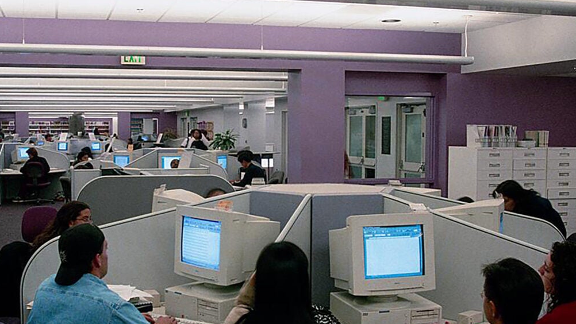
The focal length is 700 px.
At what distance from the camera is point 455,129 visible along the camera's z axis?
30.3 feet

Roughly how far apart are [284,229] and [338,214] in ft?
1.31

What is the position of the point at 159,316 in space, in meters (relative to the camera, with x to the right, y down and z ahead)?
(-0.63, 0.76, 3.41)

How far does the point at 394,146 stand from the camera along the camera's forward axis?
422 inches

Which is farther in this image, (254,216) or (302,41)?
(302,41)

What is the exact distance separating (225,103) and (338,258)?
15.9 metres

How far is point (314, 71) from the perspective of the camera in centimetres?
852

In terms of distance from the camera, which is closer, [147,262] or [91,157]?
[147,262]

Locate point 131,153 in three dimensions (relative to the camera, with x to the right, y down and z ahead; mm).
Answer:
(-2599, -139, 11567)

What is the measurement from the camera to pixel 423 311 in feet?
10.6

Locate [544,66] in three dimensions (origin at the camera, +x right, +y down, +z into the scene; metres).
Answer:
(2.95, -1.10, 8.21)

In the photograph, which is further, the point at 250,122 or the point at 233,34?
the point at 250,122

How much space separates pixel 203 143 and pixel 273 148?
354 cm

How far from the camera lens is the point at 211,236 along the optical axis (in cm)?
342

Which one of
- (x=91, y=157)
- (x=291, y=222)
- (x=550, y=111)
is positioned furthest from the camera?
(x=91, y=157)

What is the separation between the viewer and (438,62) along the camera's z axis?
755 cm

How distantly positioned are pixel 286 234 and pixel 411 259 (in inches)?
23.4

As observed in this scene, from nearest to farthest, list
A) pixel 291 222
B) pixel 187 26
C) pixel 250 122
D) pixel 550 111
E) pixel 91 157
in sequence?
pixel 291 222 → pixel 187 26 → pixel 550 111 → pixel 91 157 → pixel 250 122

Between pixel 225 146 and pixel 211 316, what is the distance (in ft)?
40.4

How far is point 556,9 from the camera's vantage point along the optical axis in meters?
4.29

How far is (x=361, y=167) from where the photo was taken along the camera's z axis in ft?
37.0

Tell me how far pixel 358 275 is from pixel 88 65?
5.73 meters

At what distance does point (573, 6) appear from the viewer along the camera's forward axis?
4.27 meters
